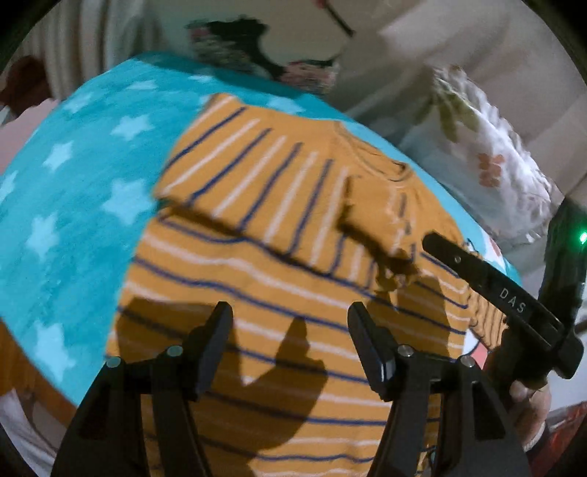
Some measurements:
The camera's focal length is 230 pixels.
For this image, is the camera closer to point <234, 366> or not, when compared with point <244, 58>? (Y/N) Y
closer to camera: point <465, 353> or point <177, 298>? point <177, 298>
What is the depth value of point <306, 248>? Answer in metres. 0.185
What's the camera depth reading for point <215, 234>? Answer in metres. 0.177
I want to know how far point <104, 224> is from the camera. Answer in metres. 0.153
